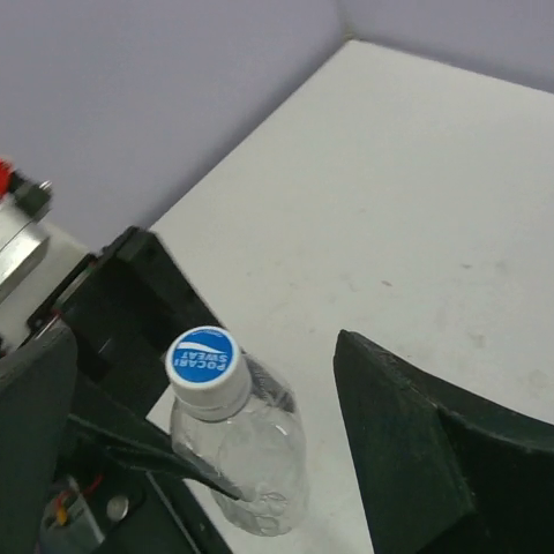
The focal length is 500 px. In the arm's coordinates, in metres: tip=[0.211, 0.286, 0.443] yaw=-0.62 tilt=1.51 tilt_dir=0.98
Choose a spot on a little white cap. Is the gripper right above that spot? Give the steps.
Little white cap: at (209, 377)
Spot straight below the gripper: (403, 543)
Offset right in the picture ≈ -0.014 m
Offset up in the picture ≈ 0.005 m
Picture right, in the arm's axes = (cos(yaw), sin(yaw)) = (cos(-0.62), sin(-0.62)) = (0.814, -0.581)
Picture up, in the arm's axes = (-sin(yaw), cos(yaw)) = (0.581, 0.814)
Move = offset right × picture right + offset up × picture up = -0.014 × (0.814, -0.581) + 0.005 × (0.581, 0.814) = (-0.008, 0.012) m
New position = tip + move = (0.211, 0.286) + (-0.008, 0.012) = (0.203, 0.298) m
Length of the move = √((-0.008)² + 0.012²) = 0.014 m
Lined up (within 0.02 m)? 0.014 < 0.02, so yes
